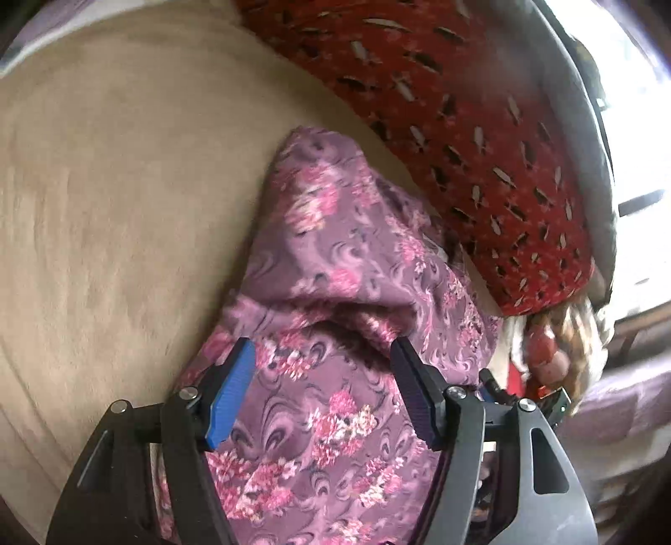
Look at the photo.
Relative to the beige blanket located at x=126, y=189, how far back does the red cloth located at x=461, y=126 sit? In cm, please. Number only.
18.3

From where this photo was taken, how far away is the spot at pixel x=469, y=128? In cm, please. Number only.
29.1

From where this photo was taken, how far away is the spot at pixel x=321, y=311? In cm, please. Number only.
15.5

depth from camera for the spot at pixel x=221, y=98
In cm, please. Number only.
16.4

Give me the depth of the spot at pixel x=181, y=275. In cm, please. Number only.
12.7

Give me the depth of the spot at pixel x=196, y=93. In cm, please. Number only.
15.0

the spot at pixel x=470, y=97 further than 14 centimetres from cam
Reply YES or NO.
YES

